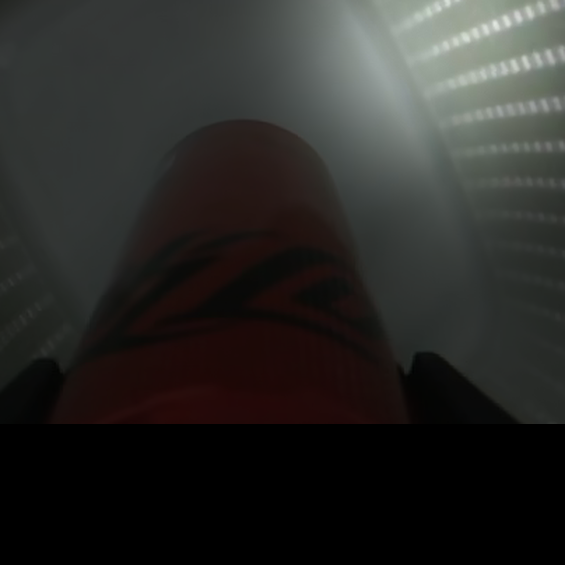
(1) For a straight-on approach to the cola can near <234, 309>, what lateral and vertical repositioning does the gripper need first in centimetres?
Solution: left by 0.1 and up by 3.3
